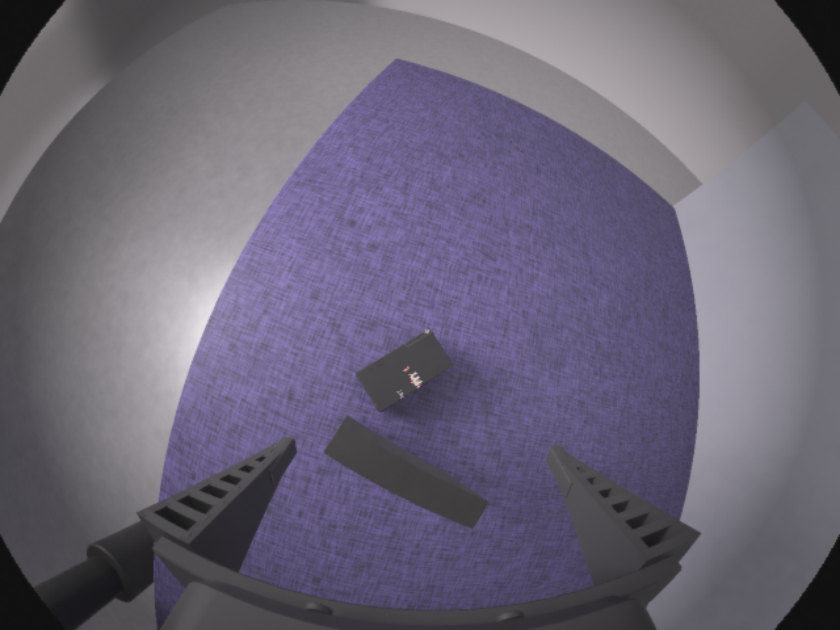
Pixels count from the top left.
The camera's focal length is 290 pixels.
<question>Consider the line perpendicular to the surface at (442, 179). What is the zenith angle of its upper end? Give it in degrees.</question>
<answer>0 deg</answer>
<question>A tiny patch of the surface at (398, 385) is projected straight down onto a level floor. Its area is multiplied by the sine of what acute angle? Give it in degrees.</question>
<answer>90 deg</answer>
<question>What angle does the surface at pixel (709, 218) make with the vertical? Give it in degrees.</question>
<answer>0 deg</answer>
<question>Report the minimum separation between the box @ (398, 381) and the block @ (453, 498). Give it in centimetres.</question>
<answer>2 centimetres</answer>
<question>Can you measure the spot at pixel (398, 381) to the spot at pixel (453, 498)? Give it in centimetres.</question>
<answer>12 centimetres</answer>
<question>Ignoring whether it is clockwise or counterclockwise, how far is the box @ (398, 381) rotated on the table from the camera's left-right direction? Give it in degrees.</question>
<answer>34 deg</answer>
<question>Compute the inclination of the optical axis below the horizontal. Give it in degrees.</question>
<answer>69 deg</answer>
